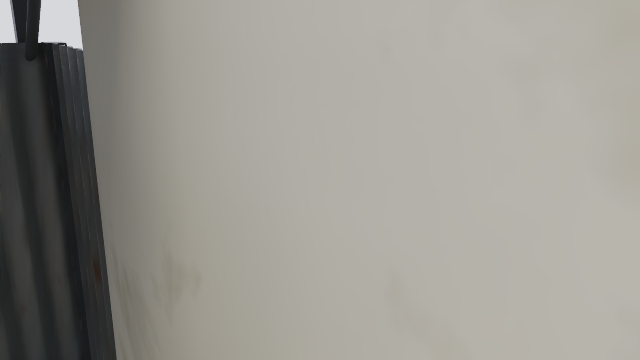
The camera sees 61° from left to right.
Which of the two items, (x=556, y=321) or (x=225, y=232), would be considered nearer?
(x=556, y=321)

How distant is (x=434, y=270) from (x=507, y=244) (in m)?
0.055

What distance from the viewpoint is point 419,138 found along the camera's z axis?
30.0 cm

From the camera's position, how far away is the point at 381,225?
33.9 centimetres

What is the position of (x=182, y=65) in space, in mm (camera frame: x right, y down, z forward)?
(-143, -119, 564)

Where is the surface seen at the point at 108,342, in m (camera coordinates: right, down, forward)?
(-0.466, 0.358, 1.197)

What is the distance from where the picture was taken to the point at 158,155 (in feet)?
2.211

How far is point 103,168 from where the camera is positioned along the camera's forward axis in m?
0.924

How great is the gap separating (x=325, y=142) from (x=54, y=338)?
128.2 centimetres

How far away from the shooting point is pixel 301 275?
430 millimetres

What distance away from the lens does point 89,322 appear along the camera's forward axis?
1327 mm

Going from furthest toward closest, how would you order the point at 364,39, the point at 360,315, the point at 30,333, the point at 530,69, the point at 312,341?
the point at 30,333 → the point at 312,341 → the point at 360,315 → the point at 364,39 → the point at 530,69

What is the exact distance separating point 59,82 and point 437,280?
1.090 metres

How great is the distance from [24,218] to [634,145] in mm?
1322

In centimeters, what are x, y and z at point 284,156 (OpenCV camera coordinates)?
(-2.8, -1.8, 42.3)

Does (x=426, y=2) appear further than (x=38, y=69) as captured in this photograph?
No

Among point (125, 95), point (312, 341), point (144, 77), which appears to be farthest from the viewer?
point (125, 95)

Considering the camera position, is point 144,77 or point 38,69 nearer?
point 144,77

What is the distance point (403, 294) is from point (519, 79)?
0.150 meters

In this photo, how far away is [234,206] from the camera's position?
513 millimetres

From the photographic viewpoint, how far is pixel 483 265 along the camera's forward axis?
27.7 cm

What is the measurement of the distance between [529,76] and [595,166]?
0.048 metres

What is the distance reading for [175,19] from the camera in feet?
1.839
